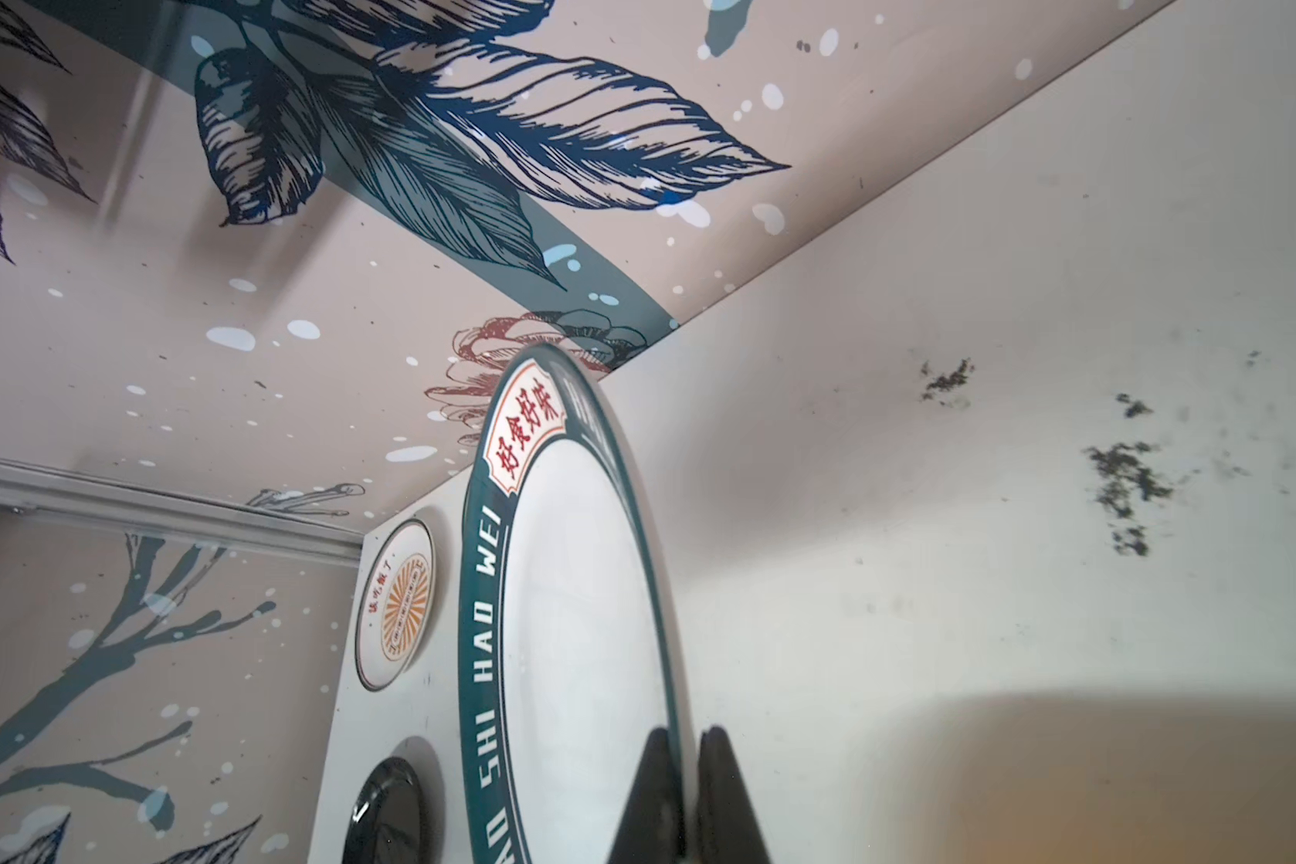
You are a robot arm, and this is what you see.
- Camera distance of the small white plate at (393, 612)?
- 61.6 cm
